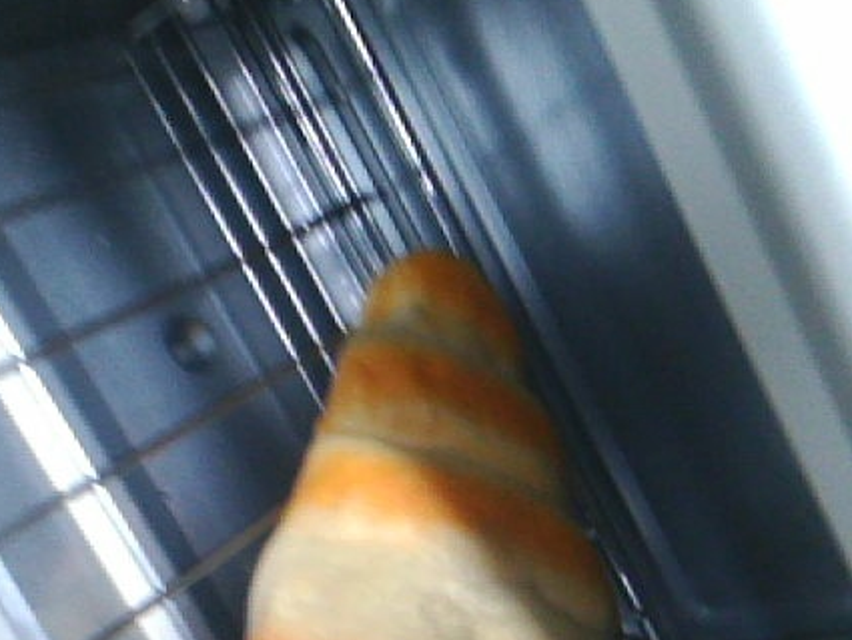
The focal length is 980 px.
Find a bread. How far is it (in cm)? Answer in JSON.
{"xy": [432, 602], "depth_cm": 15.5}
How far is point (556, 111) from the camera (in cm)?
30.6
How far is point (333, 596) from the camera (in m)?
0.158
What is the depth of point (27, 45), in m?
0.229
